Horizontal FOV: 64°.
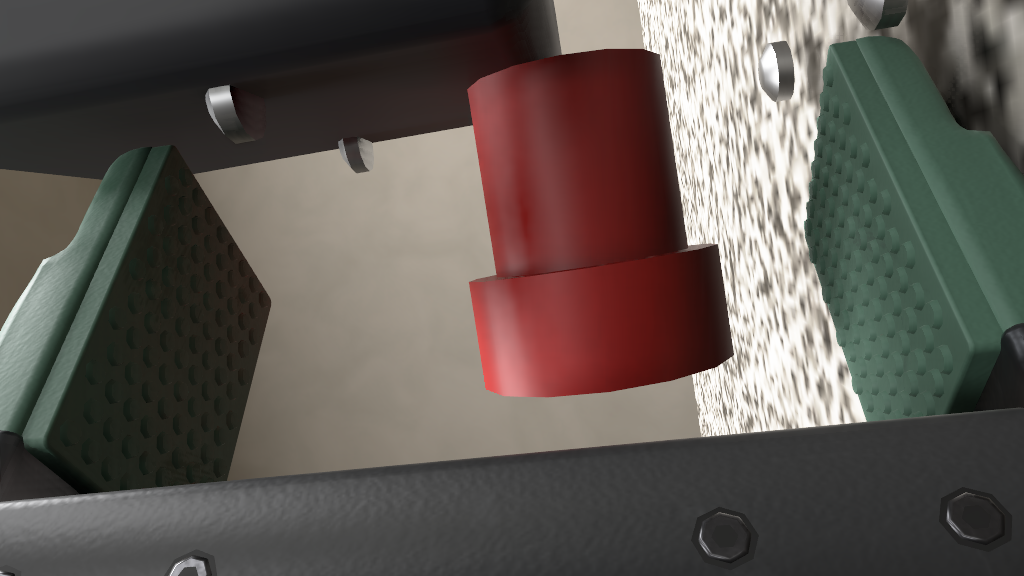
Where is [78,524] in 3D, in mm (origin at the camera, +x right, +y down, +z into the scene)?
(-39, 21, 72)

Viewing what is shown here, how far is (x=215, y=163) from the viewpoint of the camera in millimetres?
178

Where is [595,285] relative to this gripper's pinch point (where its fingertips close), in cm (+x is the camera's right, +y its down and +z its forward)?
(1.3, 1.5, -0.8)

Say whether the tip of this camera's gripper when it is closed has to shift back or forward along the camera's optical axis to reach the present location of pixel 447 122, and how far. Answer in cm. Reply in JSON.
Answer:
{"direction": "forward", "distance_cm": 4.2}

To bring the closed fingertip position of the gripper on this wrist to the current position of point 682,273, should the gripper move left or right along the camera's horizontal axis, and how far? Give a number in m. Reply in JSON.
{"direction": "right", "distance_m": 0.027}

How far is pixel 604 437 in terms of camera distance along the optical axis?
359.5cm

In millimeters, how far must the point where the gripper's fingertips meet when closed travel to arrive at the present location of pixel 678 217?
29

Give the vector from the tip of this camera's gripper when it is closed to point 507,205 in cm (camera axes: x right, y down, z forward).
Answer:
(0.0, 0.2, 0.3)

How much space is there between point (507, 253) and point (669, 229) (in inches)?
1.05

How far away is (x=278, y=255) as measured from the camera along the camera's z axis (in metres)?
3.69

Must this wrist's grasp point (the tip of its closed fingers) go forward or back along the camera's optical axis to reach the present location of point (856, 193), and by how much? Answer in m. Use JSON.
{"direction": "back", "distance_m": 0.025}

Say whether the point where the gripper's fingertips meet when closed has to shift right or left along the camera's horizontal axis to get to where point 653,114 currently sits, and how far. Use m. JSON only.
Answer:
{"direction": "right", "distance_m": 0.024}

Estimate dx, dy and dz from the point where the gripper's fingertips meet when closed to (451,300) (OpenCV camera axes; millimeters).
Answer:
(-269, 71, 3493)

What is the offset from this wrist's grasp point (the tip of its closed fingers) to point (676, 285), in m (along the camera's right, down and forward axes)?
(0.026, 0.015, -0.005)

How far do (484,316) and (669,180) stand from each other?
0.125ft

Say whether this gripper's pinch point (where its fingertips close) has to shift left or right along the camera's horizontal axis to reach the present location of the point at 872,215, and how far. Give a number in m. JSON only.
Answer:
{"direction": "right", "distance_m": 0.045}

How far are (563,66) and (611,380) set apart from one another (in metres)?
0.05

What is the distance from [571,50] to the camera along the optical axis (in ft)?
11.47

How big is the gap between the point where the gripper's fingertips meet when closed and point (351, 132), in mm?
51

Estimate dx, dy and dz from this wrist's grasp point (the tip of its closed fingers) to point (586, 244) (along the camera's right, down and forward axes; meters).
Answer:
(0.012, 0.009, -0.003)
